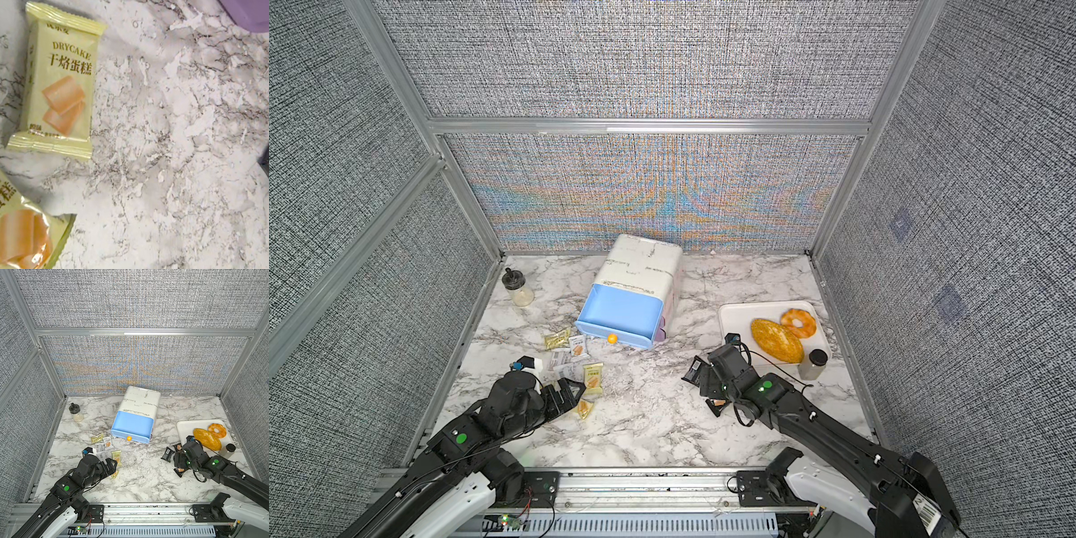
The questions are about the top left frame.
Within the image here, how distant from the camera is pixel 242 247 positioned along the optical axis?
13.37 inches

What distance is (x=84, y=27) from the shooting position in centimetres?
20.1

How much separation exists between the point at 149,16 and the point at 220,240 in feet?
0.642

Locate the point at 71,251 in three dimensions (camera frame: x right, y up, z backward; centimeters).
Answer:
(-4.1, -6.9, -21.0)

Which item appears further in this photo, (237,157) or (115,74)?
(237,157)

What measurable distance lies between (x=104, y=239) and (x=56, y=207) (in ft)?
0.145

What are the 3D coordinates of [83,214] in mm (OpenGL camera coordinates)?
(-34, -49, -216)

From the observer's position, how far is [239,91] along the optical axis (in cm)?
34.0

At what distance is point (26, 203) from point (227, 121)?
22.1 centimetres

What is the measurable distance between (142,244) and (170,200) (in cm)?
4.1

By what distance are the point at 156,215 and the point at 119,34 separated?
0.427ft

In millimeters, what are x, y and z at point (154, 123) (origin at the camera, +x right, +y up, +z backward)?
(14, 8, -261)

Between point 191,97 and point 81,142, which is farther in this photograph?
point 191,97

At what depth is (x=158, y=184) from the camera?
26.3cm

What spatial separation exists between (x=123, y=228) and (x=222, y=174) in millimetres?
123

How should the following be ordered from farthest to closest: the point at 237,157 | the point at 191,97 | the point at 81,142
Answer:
the point at 237,157, the point at 191,97, the point at 81,142

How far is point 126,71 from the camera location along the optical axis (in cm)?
24.3

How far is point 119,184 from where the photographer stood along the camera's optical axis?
0.777ft

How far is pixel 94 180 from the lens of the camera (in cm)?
22.3

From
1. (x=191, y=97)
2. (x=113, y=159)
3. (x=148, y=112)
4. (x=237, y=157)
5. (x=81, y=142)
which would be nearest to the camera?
(x=81, y=142)

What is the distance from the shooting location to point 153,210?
259 millimetres

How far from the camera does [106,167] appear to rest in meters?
0.229
